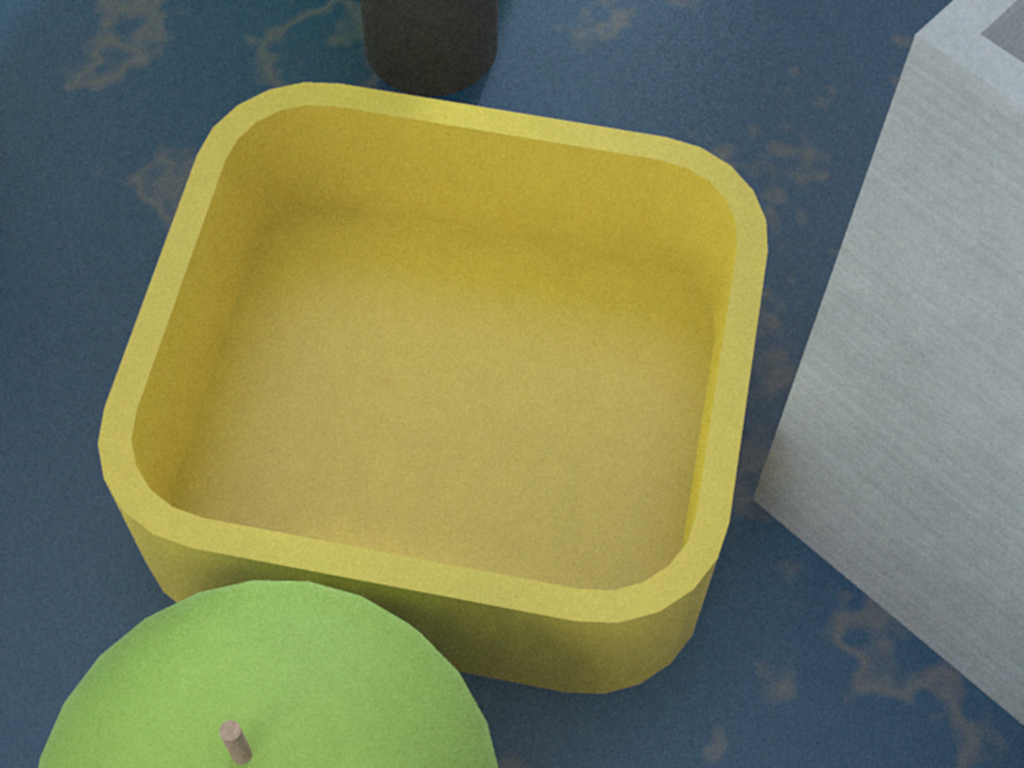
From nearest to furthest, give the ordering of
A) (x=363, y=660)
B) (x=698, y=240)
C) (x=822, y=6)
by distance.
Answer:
1. (x=363, y=660)
2. (x=698, y=240)
3. (x=822, y=6)

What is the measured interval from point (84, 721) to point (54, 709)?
0.188 ft

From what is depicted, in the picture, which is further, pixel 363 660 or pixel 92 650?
pixel 92 650

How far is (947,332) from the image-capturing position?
200 millimetres

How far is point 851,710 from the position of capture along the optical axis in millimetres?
256

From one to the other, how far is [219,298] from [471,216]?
0.163ft

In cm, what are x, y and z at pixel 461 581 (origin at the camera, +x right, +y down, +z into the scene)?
(-0.7, 2.9, 23.1)

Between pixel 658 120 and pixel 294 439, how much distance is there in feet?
0.33

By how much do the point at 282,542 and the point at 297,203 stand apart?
0.282 feet

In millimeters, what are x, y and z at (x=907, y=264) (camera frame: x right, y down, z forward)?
(50, -15, 197)

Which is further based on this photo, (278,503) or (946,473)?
(278,503)

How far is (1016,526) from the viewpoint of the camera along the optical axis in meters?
0.22

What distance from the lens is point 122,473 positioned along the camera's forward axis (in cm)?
23.8

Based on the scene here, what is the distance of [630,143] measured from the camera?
0.27 meters

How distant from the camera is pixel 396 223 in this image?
0.30 metres

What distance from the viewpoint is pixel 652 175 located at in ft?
0.89

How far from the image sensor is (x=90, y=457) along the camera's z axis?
27.7 centimetres
